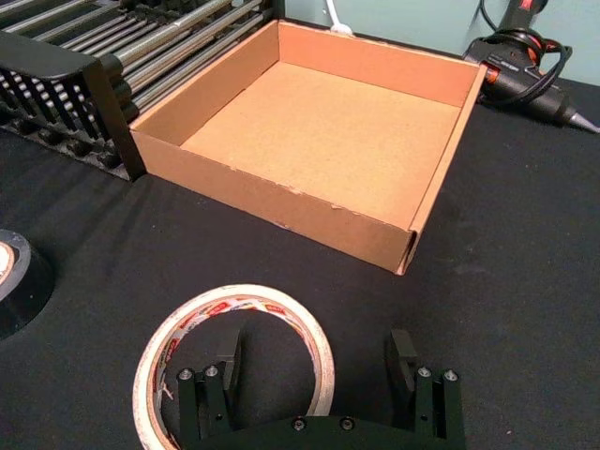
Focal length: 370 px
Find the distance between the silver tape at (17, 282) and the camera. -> 7.3 inches
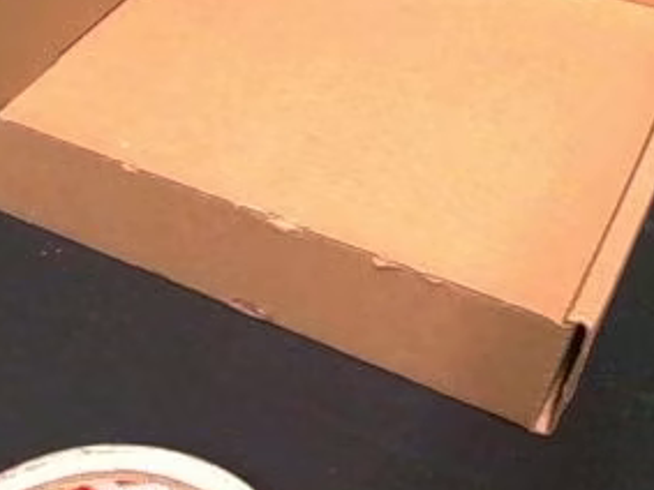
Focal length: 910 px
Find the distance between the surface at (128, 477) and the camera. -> 7.5 inches
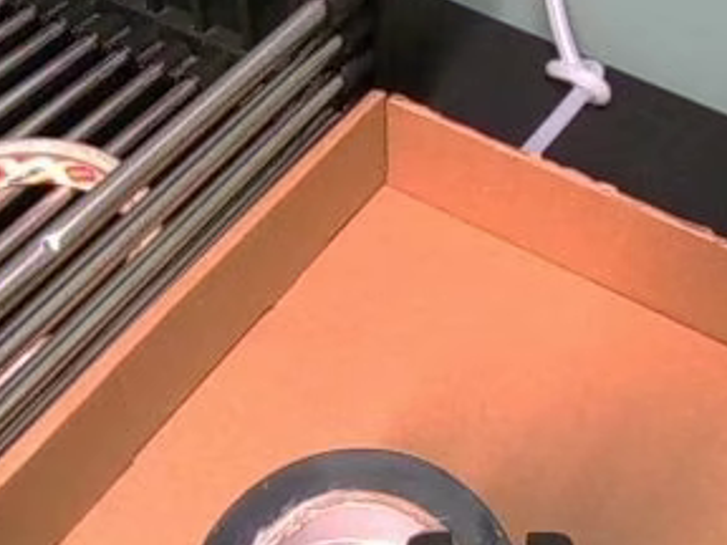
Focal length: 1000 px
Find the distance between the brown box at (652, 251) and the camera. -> 11.5 inches
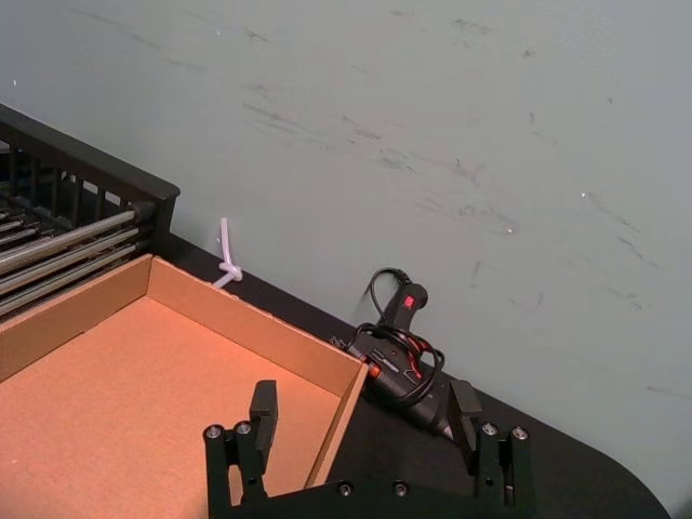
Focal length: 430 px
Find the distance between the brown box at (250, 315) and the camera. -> 13.3 inches
